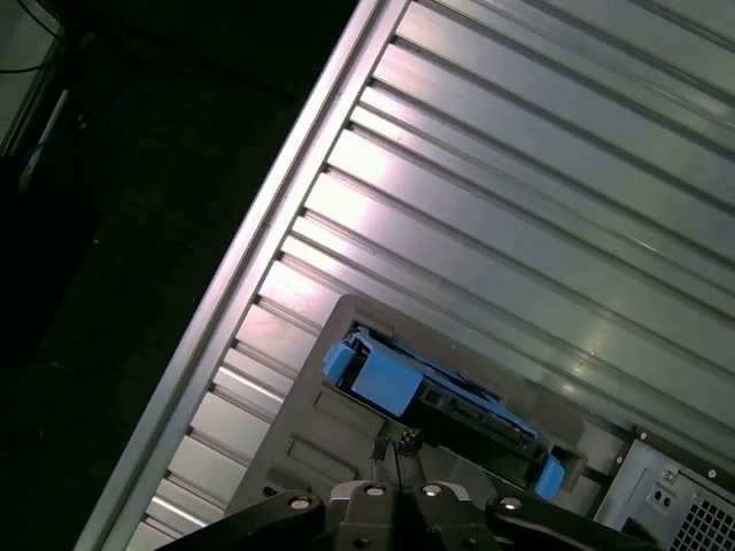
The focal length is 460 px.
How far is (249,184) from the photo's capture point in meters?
1.158

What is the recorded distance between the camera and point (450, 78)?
365 mm

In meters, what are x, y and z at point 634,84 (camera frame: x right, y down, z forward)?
(0.214, -0.157, 0.360)

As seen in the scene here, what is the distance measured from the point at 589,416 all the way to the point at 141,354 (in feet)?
3.619

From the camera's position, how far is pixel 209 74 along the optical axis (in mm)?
1175

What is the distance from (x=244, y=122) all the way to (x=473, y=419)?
1129 mm

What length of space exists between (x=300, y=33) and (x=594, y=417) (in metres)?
1.156

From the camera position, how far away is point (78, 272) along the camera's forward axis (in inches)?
46.10

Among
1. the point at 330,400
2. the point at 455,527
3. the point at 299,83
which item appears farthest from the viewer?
the point at 299,83

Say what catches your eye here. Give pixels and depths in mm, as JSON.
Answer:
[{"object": "slatted aluminium table", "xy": [517, 172], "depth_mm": 363}, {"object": "disk", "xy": [435, 394], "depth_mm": 208}, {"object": "matte grey moulded holder", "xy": [293, 426], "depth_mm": 353}]

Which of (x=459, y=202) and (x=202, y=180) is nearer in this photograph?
(x=459, y=202)

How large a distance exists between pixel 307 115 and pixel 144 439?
29.1 centimetres

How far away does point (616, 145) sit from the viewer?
0.361 m

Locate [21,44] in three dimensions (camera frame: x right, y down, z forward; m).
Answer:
(-0.815, -0.556, 1.059)

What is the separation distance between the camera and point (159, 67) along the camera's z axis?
1133 mm

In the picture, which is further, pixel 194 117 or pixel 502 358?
pixel 194 117

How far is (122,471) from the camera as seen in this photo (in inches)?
14.21

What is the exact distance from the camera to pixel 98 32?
976 mm
